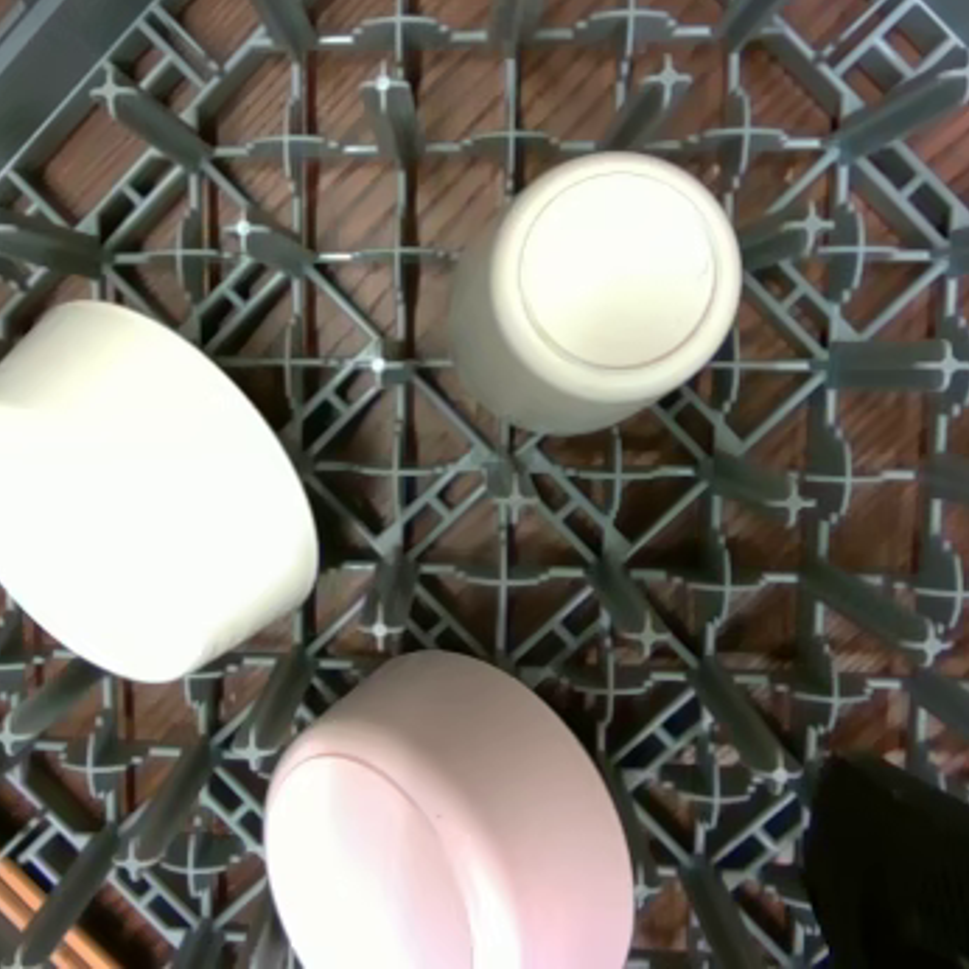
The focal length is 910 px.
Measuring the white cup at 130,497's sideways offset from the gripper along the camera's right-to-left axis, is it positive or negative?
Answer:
positive
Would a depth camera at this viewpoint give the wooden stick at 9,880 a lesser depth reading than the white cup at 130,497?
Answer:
no
